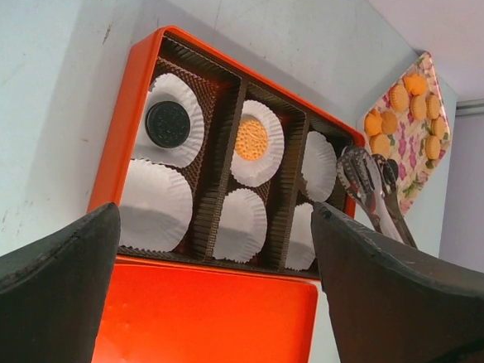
If a robot misplaced the dark cookie at (168,123) onto the orange cookie at (250,137)'s location, which direction in the image fixes it, left or right? Left
A curtain drawn sideways across the camera's view hides the orange cookie at (250,137) sooner than the dark cookie at (168,123). Was it drawn from the right or left? Right
